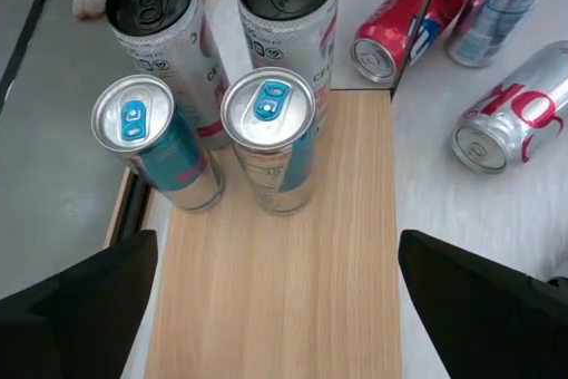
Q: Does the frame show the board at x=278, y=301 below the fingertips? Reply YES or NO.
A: YES.
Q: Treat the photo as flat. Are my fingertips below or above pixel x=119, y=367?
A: Above.
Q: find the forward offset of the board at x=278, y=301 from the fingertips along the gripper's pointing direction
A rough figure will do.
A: 14 centimetres.
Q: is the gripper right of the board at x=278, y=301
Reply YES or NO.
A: NO.
